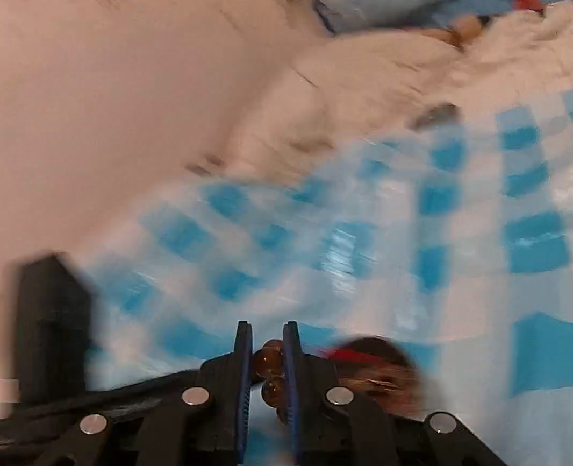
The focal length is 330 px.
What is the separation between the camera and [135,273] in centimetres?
43.3

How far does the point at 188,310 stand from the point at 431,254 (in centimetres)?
31.2

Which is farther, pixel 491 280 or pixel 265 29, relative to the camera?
pixel 265 29

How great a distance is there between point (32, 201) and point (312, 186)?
2.144 feet

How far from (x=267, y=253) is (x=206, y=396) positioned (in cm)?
45.2

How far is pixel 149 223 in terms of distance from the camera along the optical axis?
0.458 m

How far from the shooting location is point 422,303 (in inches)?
9.84

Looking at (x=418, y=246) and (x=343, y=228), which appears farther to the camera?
(x=343, y=228)

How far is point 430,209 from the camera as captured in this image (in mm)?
346

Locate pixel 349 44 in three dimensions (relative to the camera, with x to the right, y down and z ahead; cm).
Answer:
(19.4, -56.5, 87.0)

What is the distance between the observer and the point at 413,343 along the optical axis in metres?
0.229

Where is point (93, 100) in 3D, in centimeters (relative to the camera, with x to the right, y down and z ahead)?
(-51.6, -37.0, 74.1)

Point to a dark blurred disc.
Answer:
(379, 371)

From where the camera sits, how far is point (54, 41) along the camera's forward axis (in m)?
0.658

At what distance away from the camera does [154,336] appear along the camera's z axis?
38.6 centimetres

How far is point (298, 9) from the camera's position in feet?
3.070

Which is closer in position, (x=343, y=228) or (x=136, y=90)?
(x=343, y=228)

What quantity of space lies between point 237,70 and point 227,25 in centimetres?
21.7
